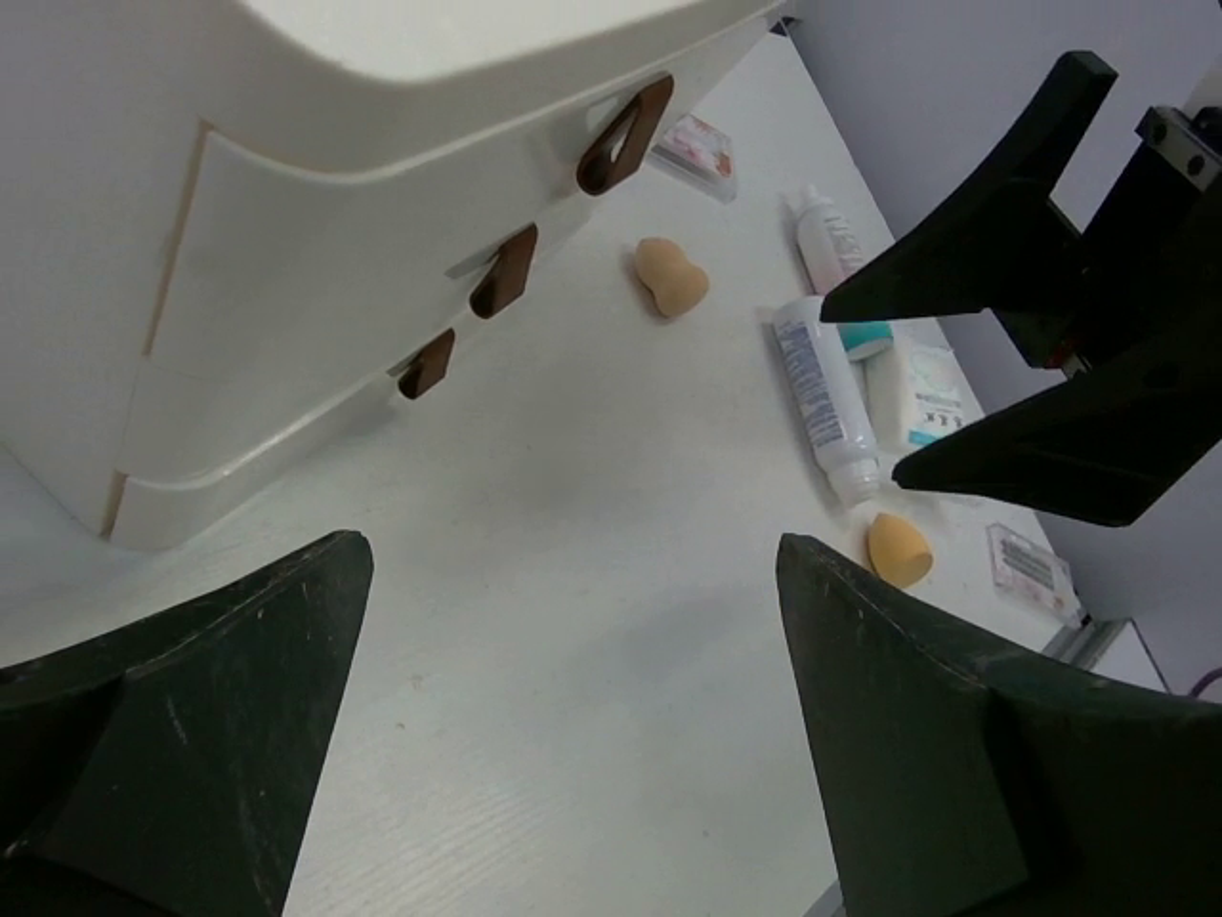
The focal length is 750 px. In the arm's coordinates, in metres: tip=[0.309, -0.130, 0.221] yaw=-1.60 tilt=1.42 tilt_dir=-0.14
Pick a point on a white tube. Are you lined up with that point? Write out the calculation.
White tube: at (821, 381)
Spot straight below the gripper: (296, 709)
Offset right in the image ≈ 0.312 m
Offset up in the image ≈ 0.258 m
Image right, in the arm's axes = (cos(yaw), sin(yaw)) = (cos(-1.60), sin(-1.60)) = (-0.029, -1.000)
Image up, in the arm's axes = (-sin(yaw), cos(yaw)) = (1.000, -0.029)
Move = offset right * image right + offset up * image up = 0.312 * (-0.029, -1.000) + 0.258 * (1.000, -0.029) = (0.249, -0.319) m
Goal = tip + move = (0.309, -0.130) + (0.249, -0.319) = (0.558, -0.449) m
Distance to move = sqrt(0.249^2 + (-0.319)^2) = 0.405 m
Lined up (within 0.02 m)? 0.405 >= 0.02, so no
